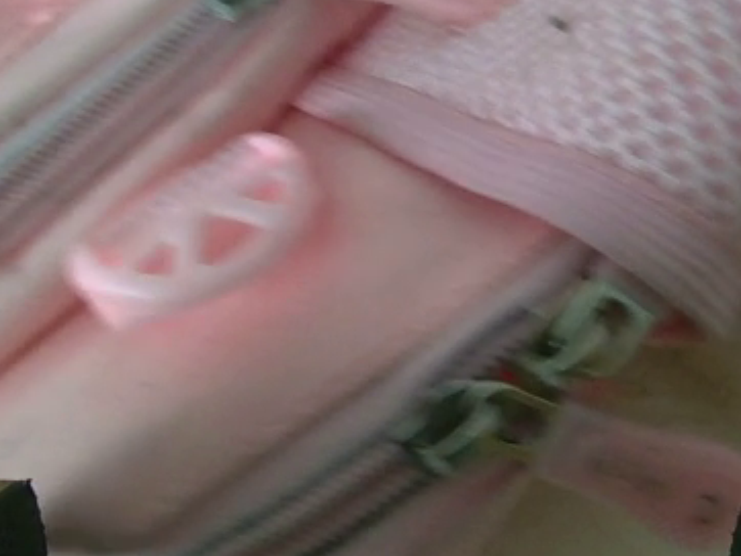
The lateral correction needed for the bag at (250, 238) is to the left.
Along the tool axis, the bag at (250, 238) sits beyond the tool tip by 2.7 cm.
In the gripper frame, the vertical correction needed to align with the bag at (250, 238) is 2.3 cm up.
